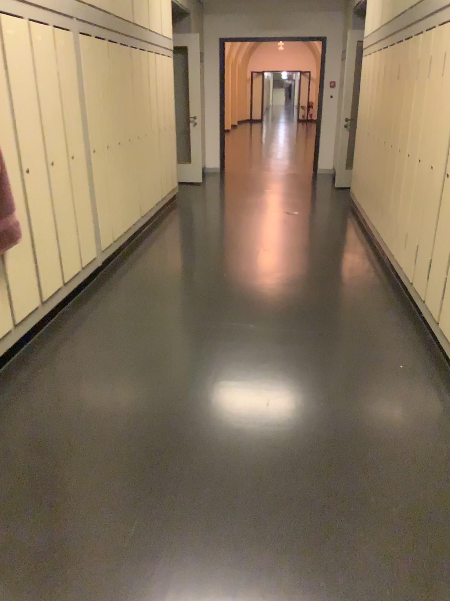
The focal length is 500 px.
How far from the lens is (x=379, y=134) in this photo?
4.70 metres

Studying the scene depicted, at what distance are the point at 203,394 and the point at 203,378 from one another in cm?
15

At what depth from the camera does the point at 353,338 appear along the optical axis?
302 centimetres

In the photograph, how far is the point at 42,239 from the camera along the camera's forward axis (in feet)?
9.80

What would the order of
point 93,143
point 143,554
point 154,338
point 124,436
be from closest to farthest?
point 143,554 → point 124,436 → point 154,338 → point 93,143

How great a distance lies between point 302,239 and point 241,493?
11.2 ft

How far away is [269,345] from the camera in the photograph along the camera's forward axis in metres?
2.95

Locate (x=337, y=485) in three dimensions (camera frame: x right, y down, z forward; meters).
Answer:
(0.43, 0.73, 1.91)

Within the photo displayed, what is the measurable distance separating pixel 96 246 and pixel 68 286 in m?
0.65

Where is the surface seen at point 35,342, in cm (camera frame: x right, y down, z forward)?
(-112, 29, 296)

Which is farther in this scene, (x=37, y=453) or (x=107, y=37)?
(x=107, y=37)

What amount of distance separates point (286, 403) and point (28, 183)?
6.01 feet

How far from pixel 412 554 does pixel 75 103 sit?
3249 mm

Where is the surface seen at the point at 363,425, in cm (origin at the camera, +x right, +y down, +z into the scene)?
(62, 59, 224)

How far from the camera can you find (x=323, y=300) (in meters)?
3.56

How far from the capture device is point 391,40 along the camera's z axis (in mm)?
4234

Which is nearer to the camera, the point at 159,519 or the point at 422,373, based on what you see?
the point at 159,519

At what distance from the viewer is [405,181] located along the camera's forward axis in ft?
11.7

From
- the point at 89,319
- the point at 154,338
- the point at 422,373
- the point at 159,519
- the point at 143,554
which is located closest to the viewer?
the point at 143,554

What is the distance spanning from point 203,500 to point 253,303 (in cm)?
185

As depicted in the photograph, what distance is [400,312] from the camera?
11.0 feet

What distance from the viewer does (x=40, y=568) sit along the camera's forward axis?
5.18 ft

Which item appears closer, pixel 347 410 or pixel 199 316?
pixel 347 410
